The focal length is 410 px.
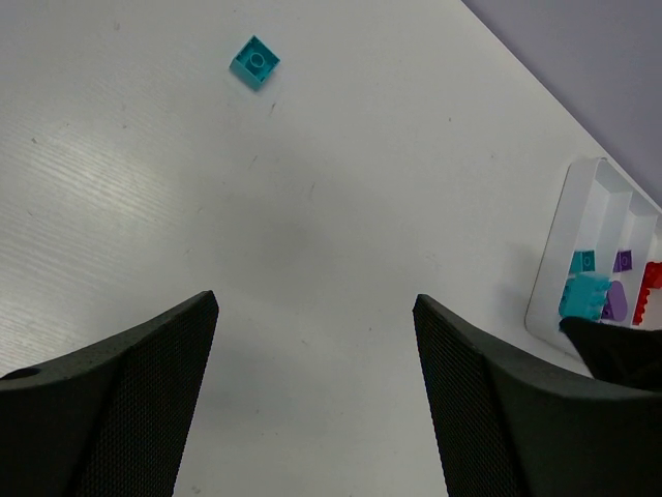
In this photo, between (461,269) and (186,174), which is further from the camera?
(461,269)

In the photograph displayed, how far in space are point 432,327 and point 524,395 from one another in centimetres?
5.8

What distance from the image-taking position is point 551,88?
57.0 centimetres

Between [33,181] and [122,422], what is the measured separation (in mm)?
296

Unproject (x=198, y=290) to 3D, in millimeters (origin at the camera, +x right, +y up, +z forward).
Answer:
(-115, -34, 355)

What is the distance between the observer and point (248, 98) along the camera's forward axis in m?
0.38

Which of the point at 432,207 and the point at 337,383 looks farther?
the point at 432,207

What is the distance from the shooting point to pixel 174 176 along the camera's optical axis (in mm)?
346

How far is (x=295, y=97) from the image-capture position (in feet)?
1.30

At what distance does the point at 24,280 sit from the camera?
299 millimetres

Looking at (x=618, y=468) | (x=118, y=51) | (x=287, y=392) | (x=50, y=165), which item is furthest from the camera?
(x=287, y=392)

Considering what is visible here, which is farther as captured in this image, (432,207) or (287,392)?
(432,207)

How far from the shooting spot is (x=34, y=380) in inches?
2.74

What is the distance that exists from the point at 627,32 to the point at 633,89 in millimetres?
93

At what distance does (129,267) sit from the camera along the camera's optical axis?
331 millimetres

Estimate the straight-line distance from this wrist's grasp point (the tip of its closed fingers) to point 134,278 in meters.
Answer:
0.24

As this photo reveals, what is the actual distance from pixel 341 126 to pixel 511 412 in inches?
15.07

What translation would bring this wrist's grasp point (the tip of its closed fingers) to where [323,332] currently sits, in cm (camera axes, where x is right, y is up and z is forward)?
(0.0, -6.5, 25.9)

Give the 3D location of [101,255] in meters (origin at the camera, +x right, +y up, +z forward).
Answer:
(-0.182, -0.003, 0.322)

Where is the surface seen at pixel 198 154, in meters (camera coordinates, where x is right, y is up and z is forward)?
(-0.116, 0.085, 0.355)

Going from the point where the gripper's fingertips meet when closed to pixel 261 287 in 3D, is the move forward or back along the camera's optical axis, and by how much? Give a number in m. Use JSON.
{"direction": "forward", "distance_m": 0.231}

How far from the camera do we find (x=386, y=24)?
44.3cm

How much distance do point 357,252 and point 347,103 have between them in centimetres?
15.6

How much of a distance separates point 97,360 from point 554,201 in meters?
0.62

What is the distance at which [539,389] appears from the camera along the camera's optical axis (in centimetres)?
6.5

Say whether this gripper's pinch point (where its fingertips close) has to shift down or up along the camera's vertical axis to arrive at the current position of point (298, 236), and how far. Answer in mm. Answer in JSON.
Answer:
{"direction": "up", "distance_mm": 32}

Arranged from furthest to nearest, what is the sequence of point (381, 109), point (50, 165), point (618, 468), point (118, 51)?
point (381, 109), point (118, 51), point (50, 165), point (618, 468)
